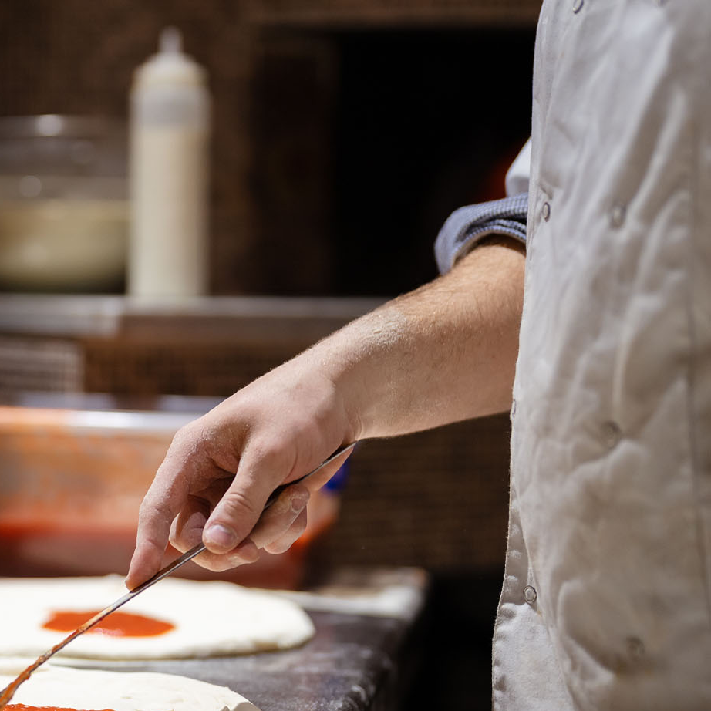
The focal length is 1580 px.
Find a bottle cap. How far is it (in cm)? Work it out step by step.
Position in the image: (170, 65)
Edge pixels: (136, 72), (193, 59)
Span in the image = √((193 - 136)² + (72 - 59)²) = 58 px
Real span ≈ 5.2 cm
Depth = focal length × real span / span in the image = 1580 × 5.2 / 58 = 141.7 cm
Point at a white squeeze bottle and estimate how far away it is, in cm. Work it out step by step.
Position in the image: (167, 173)
Edge pixels: (167, 295), (170, 28)
Span in the image = √((170 - 167)² + (295 - 28)²) = 267 px
Real span ≈ 23.8 cm
Depth = focal length × real span / span in the image = 1580 × 23.8 / 267 = 140.8 cm
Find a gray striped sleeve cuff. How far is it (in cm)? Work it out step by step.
Position in the image: (480, 227)
Edge pixels: (434, 250), (527, 204)
Span in the image = √((527 - 434)² + (250 - 204)²) = 104 px
Real span ≈ 6.7 cm
Depth = focal length × real span / span in the image = 1580 × 6.7 / 104 = 101.8 cm
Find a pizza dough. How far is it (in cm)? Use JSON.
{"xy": [39, 598], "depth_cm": 112.9}
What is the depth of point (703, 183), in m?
0.797
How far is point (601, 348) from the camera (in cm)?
82.8
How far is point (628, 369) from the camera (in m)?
0.815
